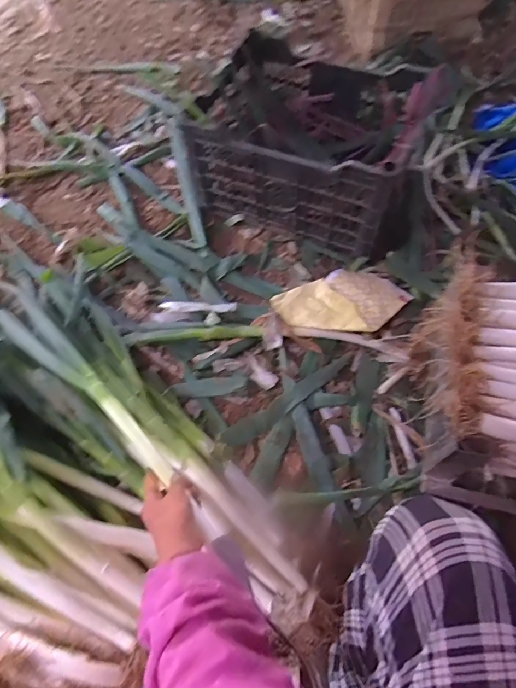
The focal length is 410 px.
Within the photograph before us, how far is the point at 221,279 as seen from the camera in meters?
0.963

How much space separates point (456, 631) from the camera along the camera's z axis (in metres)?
0.310

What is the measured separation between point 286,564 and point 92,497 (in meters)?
0.364

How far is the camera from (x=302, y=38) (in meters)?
1.431

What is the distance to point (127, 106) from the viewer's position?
124.5 centimetres

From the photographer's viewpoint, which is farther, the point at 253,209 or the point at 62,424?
the point at 253,209

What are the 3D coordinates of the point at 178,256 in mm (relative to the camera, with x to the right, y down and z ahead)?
(-192, -212, 983)

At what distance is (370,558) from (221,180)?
82.5 cm

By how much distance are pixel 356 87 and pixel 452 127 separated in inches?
14.35

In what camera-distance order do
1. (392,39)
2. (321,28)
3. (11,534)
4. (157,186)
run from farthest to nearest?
(321,28)
(392,39)
(157,186)
(11,534)

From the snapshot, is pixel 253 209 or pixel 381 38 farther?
pixel 381 38

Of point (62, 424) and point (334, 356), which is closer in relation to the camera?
point (62, 424)

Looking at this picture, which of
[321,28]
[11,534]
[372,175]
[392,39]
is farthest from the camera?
[321,28]

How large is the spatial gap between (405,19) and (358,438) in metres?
1.192

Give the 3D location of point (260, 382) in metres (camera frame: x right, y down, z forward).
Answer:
(0.005, 0.079, 0.836)

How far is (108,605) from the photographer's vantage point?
59.4 cm

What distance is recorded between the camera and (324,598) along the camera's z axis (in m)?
0.615

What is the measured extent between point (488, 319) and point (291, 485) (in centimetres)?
43.5

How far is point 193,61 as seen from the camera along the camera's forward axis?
1364 millimetres

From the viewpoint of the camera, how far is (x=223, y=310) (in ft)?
2.997

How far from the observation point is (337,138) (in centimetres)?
102.8

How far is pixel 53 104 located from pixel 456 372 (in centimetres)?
143.2

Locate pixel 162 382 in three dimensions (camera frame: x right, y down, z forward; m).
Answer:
(-0.201, 0.080, 0.858)
